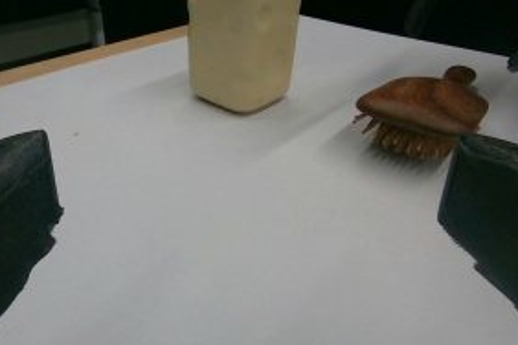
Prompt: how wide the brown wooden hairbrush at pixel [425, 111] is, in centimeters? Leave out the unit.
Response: 6.8

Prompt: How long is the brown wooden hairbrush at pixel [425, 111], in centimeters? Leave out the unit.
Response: 9.9

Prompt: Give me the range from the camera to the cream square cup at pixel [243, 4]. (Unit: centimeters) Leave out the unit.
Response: 31.4

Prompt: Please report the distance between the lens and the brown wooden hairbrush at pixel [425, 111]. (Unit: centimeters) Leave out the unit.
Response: 29.0

